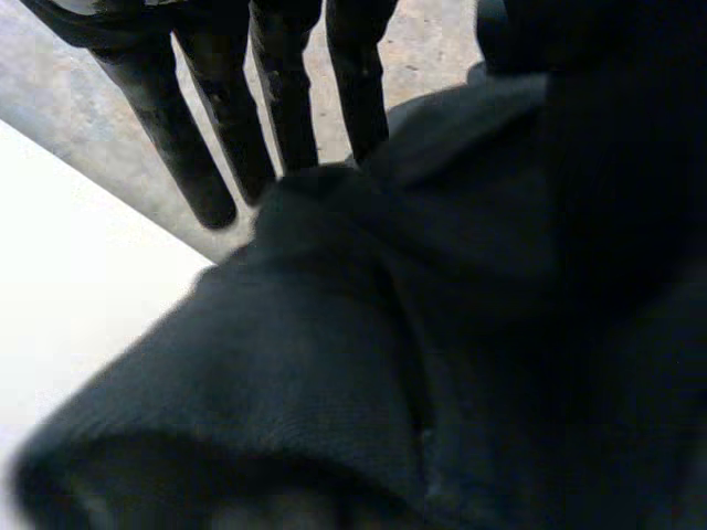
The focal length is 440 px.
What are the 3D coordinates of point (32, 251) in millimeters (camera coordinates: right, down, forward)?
(-336, -18, 448)

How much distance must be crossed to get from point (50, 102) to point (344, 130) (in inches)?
12.82

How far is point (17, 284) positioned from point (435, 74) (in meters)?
0.489

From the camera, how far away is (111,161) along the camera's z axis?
47.1 centimetres

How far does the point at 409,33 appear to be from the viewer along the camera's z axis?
1.471 feet

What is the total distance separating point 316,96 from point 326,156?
62 mm

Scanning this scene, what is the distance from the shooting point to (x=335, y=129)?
0.460 m

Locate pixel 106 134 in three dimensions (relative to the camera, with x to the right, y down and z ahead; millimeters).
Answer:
(-271, -147, 470)

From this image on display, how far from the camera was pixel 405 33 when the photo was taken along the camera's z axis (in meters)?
0.448

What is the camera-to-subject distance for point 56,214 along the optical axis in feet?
1.481

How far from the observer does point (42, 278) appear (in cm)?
45.0

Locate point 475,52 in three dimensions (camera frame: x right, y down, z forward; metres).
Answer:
(0.127, -0.227, 0.451)

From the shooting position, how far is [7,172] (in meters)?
0.449

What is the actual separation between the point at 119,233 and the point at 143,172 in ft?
0.230

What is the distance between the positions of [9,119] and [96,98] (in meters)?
0.104

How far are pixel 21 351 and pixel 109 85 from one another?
0.297m

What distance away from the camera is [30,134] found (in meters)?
0.475

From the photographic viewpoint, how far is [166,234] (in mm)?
457
